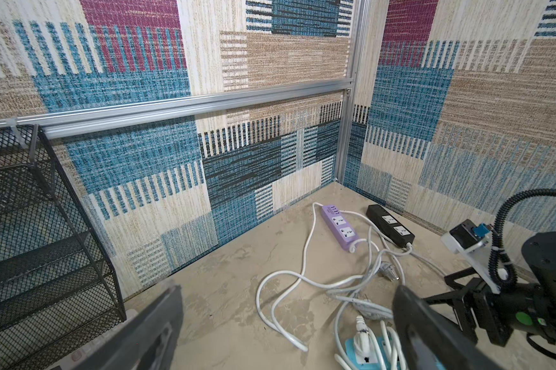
How far is the fingertip position from the white plug seen at (362, 338)?
37.6 centimeters.
